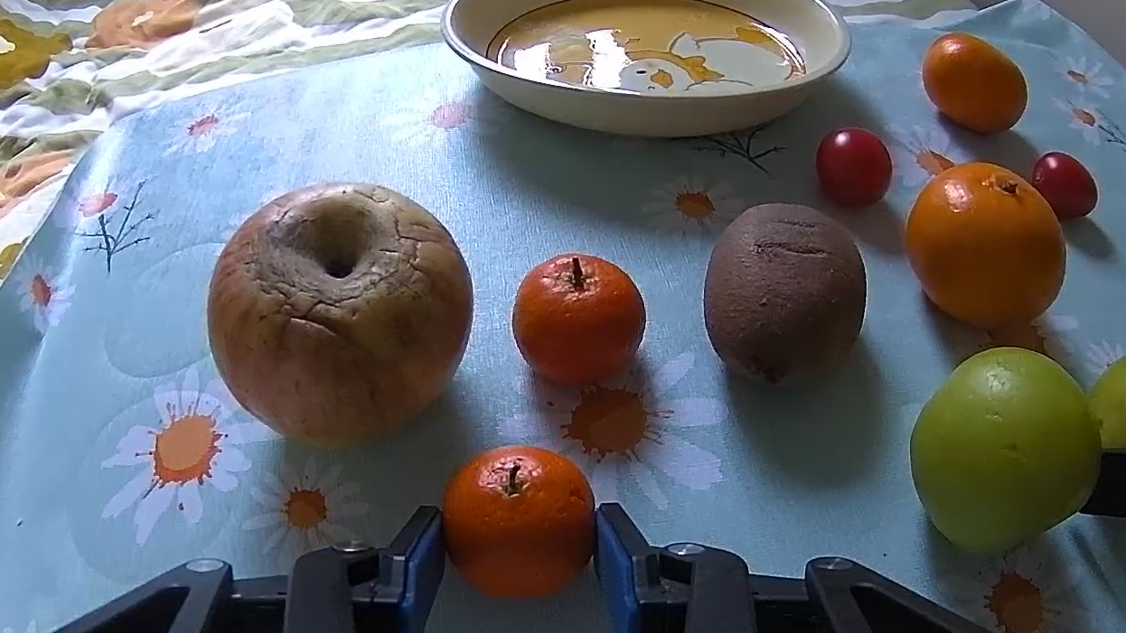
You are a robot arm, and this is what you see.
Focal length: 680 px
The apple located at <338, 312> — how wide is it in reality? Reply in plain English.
I'd put it at 6.7 centimeters.
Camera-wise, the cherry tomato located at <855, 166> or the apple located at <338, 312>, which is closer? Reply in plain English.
Closer: the apple
